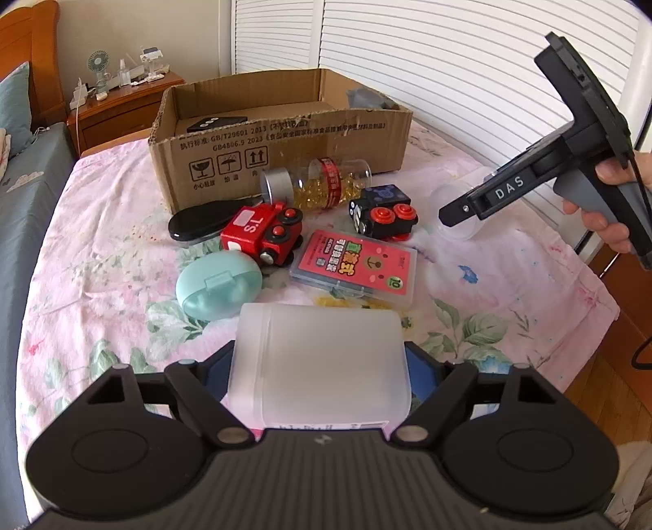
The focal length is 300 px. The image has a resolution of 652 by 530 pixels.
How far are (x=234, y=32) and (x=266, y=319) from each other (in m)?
1.562

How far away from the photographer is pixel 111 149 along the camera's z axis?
1.151 ft

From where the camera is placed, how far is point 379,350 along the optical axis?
13.0 cm

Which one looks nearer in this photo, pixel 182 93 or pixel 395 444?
pixel 395 444

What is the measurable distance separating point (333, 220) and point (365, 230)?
0.128 feet

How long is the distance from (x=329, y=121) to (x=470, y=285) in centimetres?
18.5

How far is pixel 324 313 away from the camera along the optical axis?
14.2 cm

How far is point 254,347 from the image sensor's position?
5.02 inches

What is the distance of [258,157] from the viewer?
245mm

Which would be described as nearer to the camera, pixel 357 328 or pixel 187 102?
pixel 357 328

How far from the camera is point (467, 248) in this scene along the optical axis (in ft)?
0.829

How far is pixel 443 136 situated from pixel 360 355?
575 millimetres

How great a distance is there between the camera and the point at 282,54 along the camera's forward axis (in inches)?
34.45

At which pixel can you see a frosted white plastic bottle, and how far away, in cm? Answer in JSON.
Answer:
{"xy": [322, 363], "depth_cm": 12.6}

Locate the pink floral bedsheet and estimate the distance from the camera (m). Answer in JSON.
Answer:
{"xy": [101, 244], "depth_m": 0.225}

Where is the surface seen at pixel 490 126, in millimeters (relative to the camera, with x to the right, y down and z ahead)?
(308, -271, 445)

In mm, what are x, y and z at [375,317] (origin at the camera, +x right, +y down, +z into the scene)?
(25, 20, 141)

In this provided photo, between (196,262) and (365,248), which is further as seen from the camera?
(365,248)

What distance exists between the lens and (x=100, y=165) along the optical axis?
0.321 metres
